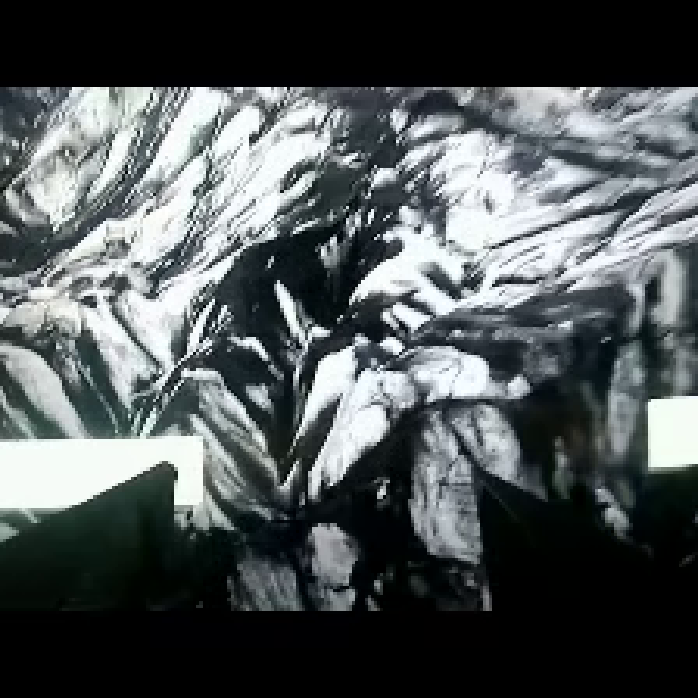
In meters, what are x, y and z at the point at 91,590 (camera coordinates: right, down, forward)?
(-0.037, 0.035, 0.125)

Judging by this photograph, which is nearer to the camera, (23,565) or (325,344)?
(23,565)

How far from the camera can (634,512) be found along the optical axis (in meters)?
0.37

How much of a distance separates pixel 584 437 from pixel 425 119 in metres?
0.18

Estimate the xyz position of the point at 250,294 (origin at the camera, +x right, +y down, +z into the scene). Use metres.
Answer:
(-0.029, -0.048, 0.372)

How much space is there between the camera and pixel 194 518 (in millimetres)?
388

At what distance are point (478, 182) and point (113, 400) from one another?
0.717 ft

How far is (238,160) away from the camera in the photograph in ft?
1.19

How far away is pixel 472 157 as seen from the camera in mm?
352

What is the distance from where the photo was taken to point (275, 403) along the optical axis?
37.8cm

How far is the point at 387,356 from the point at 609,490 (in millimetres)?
133

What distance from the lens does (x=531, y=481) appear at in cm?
37.3

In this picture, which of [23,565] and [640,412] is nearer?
[23,565]

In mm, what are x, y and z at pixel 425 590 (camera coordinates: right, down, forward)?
(63, 109, 383)

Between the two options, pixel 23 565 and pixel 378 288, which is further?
pixel 378 288

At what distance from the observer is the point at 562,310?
36.0cm

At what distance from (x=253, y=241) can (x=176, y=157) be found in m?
0.06

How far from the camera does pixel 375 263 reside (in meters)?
0.36

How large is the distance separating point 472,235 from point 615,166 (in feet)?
0.24

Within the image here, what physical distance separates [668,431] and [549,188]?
0.14 meters

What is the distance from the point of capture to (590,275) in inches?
14.03
